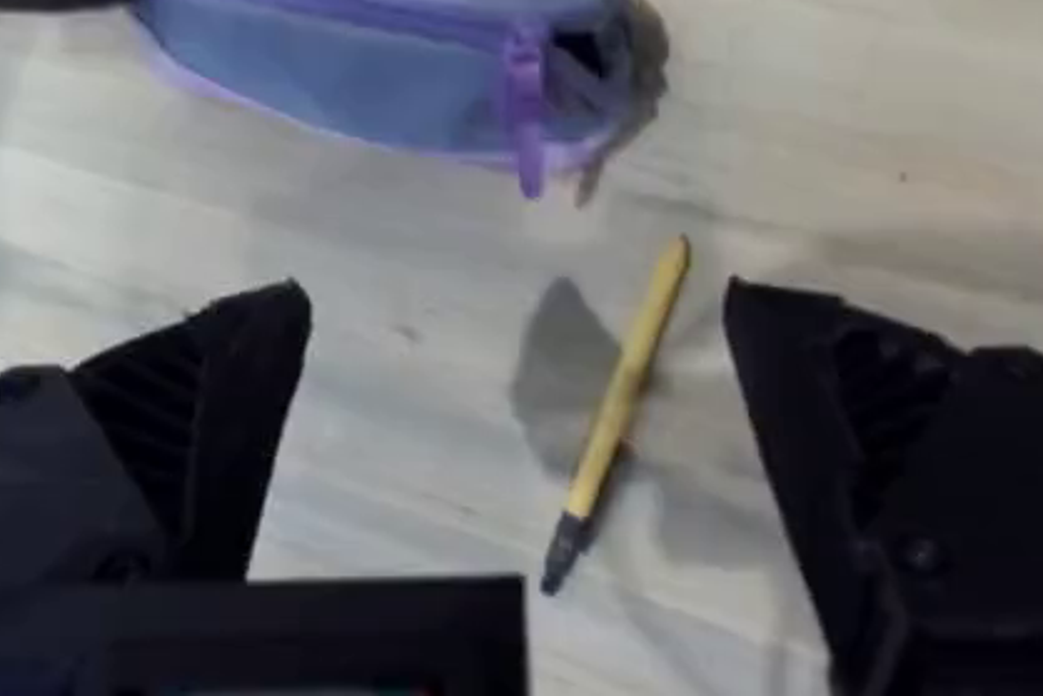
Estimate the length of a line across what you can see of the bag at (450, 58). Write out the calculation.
Real size ≈ 19.1 cm
Opposite edges: (138, 0), (633, 92)
Size in the image = √((633 - 138)² + (92 - 0)²) = 503 px
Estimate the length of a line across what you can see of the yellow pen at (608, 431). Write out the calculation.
Real size ≈ 14.6 cm
Opposite edges: (550, 591), (680, 238)
Size in the image = √((680 - 550)² + (591 - 238)²) = 376 px
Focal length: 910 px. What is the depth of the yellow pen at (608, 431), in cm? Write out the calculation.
Depth = focal length × real size / size in the image = 910 × 14.6 / 376 = 35.3 cm
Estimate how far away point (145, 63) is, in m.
0.425
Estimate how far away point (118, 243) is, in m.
0.424
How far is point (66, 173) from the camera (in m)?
0.435
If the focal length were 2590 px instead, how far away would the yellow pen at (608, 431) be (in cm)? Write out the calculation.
Depth = focal length × real size / size in the image = 2590 × 14.6 / 376 = 100.6 cm
